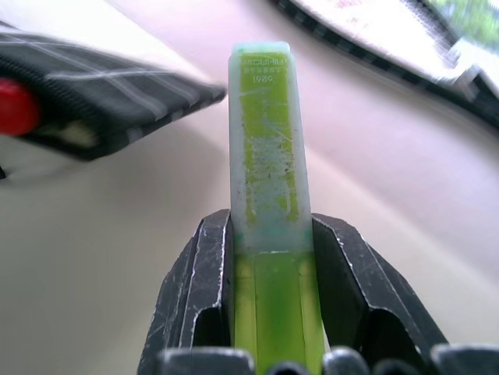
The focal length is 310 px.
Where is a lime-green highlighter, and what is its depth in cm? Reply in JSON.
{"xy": [277, 310], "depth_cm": 8.0}
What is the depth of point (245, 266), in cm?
8.3
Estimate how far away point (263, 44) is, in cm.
11.1
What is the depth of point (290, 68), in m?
0.107
